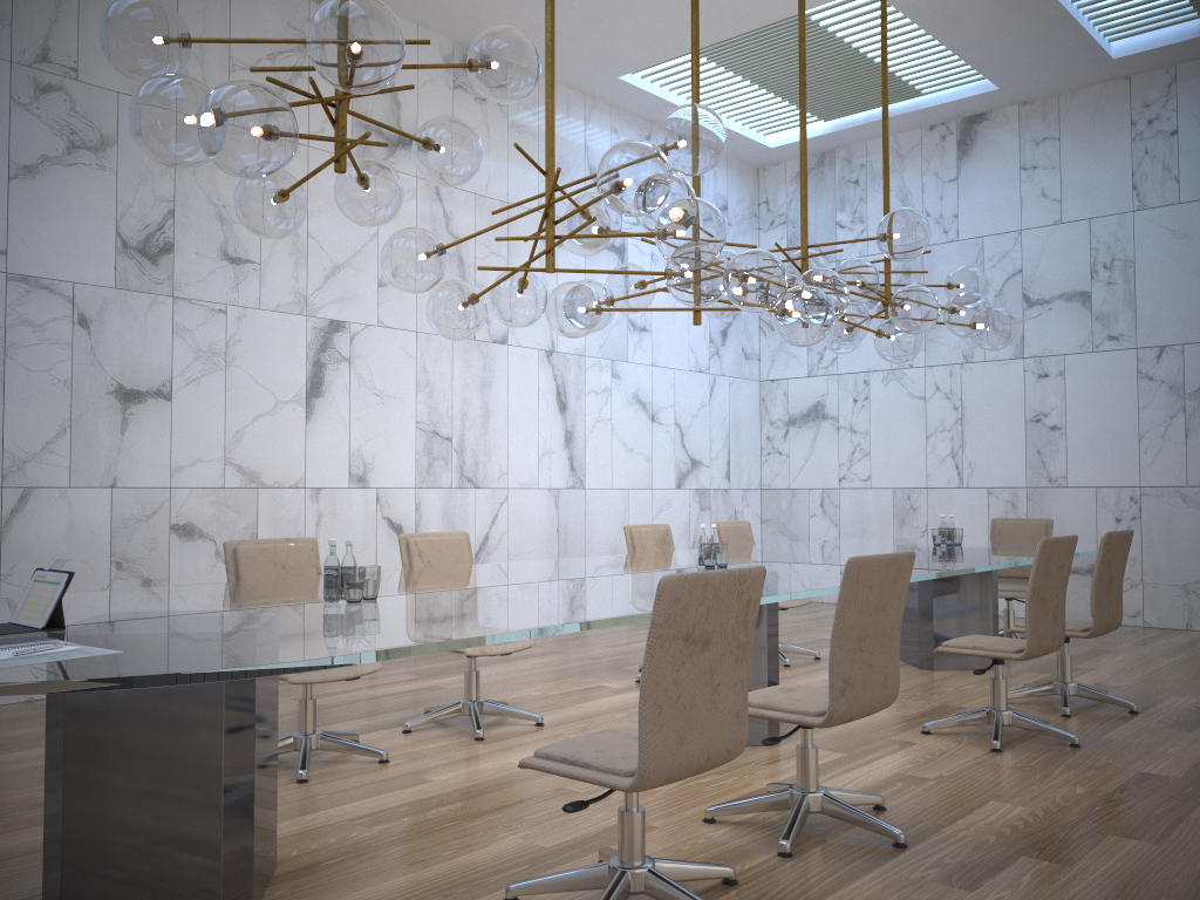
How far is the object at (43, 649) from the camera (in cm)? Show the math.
Endpoints: (5, 653), (73, 644)
Physical span ≈ 16.1 cm
Span in the image = √((73 − 5)² + (653 − 644)²) = 69 px
Focal length ≈ 1040 px
Depth = focal length × physical span / span in the image = 1040 × 16.1 / 69 = 242.7 cm
